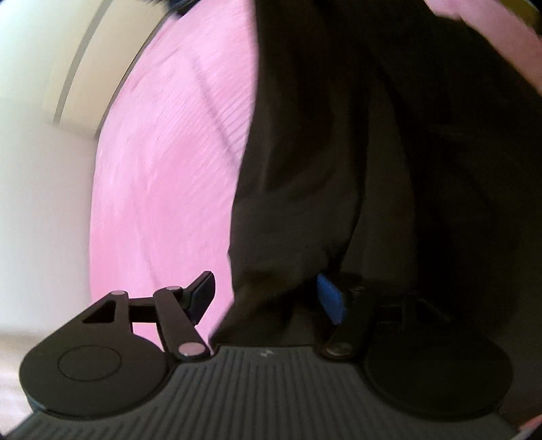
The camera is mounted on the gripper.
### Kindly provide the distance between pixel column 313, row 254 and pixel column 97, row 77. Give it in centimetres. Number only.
156.9

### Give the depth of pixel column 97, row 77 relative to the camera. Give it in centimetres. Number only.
102.3

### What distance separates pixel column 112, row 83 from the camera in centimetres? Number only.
109.9

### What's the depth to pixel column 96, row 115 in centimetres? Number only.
111.1

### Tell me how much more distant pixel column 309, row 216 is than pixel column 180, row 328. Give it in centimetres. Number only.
8.7

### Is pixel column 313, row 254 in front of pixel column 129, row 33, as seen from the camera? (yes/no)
Yes

